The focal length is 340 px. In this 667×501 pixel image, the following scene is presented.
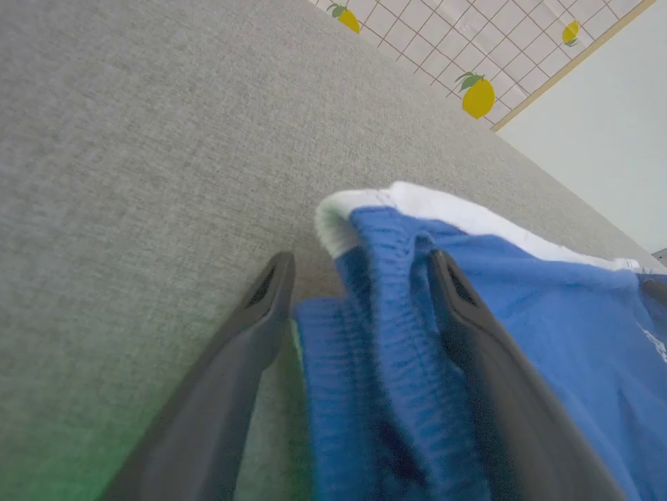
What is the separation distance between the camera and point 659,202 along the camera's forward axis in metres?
1.13

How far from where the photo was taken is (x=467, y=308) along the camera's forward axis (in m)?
0.08

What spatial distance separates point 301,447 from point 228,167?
8.8 centimetres

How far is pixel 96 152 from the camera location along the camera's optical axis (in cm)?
9.6

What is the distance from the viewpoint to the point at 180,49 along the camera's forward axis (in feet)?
0.42

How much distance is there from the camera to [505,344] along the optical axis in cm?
7.2

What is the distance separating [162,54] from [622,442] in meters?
0.24

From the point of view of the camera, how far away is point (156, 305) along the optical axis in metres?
0.09

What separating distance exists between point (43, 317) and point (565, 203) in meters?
0.34

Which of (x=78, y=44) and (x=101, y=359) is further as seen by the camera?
(x=78, y=44)

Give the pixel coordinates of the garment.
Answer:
(383, 335)

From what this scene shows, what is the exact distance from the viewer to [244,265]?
10.3cm

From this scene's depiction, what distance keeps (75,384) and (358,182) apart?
0.369ft

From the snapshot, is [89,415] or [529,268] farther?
[529,268]

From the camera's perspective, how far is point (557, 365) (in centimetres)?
13.7

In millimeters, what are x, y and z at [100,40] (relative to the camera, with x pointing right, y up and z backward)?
(-80, 72, -113)

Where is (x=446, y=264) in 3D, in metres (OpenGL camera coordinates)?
(0.033, -0.004, -0.097)

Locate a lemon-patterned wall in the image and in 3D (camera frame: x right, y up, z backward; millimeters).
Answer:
(476, 94), at (321, 351, -730)
